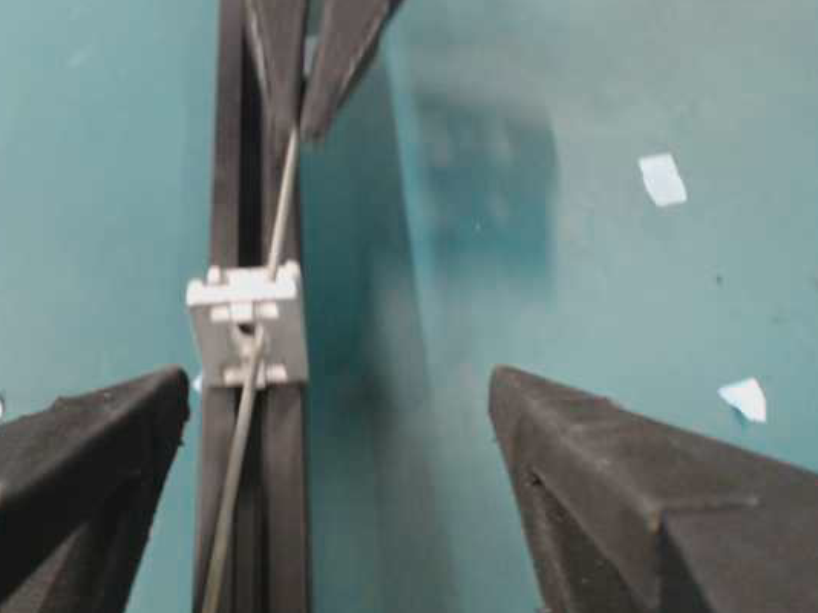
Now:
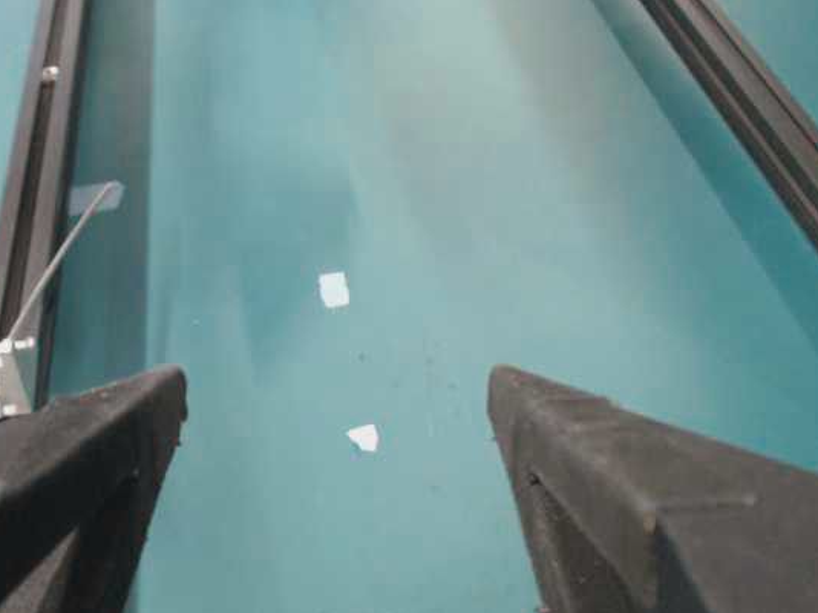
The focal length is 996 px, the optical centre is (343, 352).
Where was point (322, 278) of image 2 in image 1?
[644, 163]
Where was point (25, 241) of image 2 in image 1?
[255, 117]
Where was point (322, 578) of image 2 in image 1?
out of view
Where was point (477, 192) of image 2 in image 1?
out of view
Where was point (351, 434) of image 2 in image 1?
[726, 393]
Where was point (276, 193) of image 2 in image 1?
[559, 45]
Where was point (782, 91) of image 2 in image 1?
out of view
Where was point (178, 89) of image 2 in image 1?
out of view
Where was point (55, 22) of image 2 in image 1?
out of view
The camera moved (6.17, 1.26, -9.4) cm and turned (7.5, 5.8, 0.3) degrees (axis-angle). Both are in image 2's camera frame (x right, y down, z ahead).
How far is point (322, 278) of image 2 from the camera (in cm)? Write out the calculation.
In image 1: (644, 163)
Lens distortion: small
Corrected for the turn = (644, 163) rotated by (-7.5, -5.8, -0.3) degrees = (532, 297)
Shift in x = 532 - 322 = 210 px
Pixels from centre = 532 - 343 = 189 px
Depth = (focal length * move right - pixels from centre * move ahead) / shift = (996 * 6.17 - 189 * (-9.4)) / 210 = (6145.32 - (-1776.6)) / 210 = 7921.92 / 210 = 37.7 cm
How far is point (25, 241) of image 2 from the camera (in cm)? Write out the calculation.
In image 1: (255, 117)
Lens distortion: small
Corrected for the turn = (255, 117) rotated by (-7.5, -5.8, -0.3) degrees = (154, 250)
Shift in x = 154 - 25 = 129 px
Pixels from centre = 154 - 343 = -189 px
Depth = (focal length * move right - pixels from centre * move ahead) / shift = (996 * 6.17 - (-189) * (-9.4)) / 129 = (6145.32 - 1776.6) / 129 = 4368.72 / 129 = 33.9 cm
